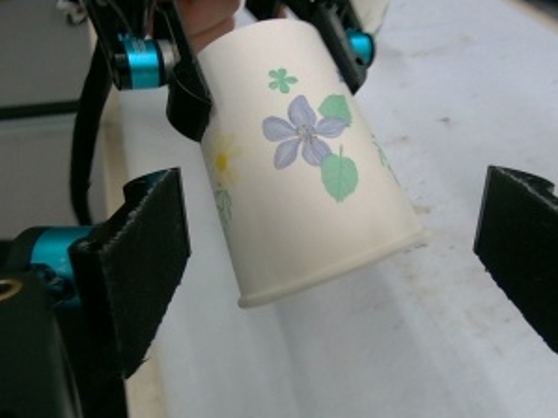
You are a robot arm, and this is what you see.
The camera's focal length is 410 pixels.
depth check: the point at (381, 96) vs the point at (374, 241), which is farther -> The point at (381, 96)
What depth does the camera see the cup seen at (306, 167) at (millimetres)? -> Roughly 113 mm
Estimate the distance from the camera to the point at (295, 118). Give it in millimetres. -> Roughly 118 mm
